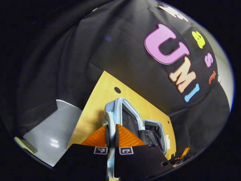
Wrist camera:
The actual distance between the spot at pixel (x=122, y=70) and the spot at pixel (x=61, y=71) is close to 0.492 meters.
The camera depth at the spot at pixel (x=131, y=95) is 0.622 meters.
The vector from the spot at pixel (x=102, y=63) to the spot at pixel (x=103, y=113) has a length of 0.409 meters.
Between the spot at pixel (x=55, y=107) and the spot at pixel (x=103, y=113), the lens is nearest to the spot at pixel (x=103, y=113).
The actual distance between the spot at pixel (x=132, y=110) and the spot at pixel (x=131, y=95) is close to 0.324 meters.
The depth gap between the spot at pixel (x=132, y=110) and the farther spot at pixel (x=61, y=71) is 0.199 meters.
